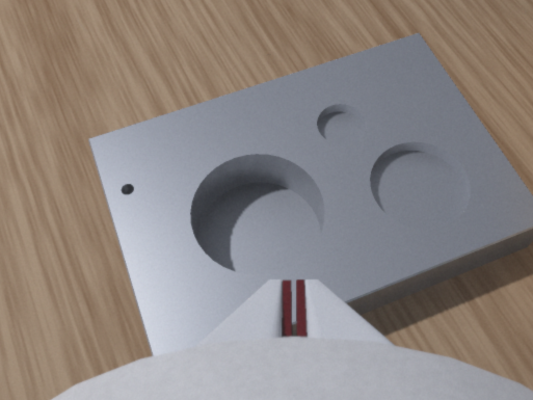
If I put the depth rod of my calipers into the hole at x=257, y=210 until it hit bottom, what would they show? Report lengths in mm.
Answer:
20 mm.
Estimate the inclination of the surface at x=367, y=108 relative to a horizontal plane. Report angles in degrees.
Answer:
1°.
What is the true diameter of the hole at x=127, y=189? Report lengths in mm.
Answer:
4 mm.
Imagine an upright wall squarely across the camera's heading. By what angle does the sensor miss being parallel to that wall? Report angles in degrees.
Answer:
62°.
